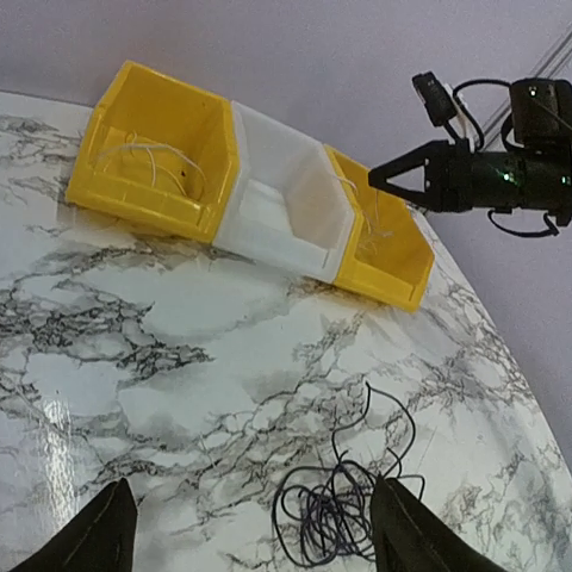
left or right from the fingertips to the yellow bin at [159, 160]: Left
left or right from the fingertips to the white plastic bin at [287, 217]: Right
Wrist camera up/down from the gripper's centerline toward the yellow bin at [159, 160]: Up
remaining stroke from the jaw tips to the white plastic bin at [287, 217]: 15.1 in
